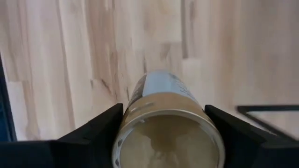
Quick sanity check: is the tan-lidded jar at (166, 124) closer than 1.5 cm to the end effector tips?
nope
